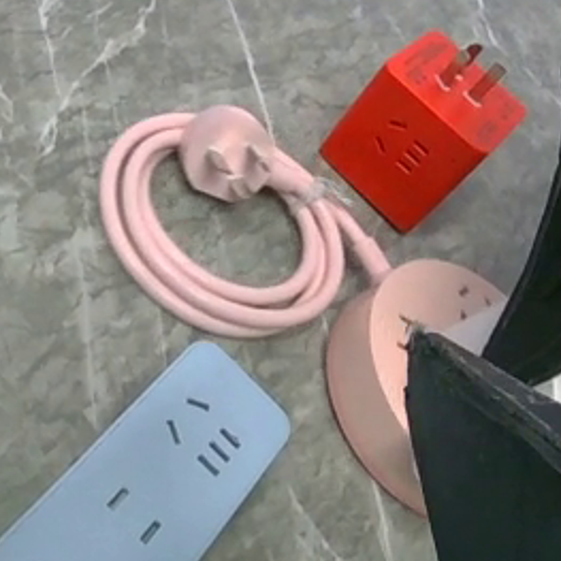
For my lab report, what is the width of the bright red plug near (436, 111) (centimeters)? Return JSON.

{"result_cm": 5.7}

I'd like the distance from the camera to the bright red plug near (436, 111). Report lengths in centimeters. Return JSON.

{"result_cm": 35.3}

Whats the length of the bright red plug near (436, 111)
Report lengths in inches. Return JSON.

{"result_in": 3.2}

